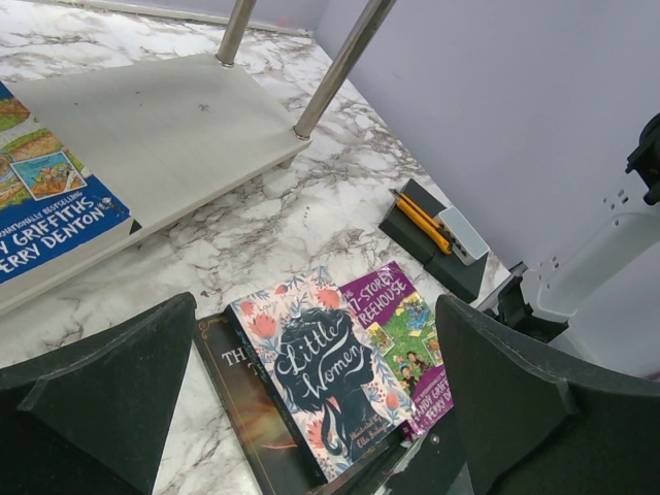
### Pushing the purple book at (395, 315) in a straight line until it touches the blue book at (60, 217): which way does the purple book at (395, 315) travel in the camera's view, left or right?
left

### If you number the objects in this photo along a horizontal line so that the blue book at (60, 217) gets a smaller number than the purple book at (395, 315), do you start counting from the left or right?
left

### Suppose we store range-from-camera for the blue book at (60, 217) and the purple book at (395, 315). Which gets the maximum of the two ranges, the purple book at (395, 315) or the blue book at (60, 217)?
the purple book

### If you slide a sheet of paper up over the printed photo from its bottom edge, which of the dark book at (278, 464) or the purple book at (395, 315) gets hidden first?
the dark book

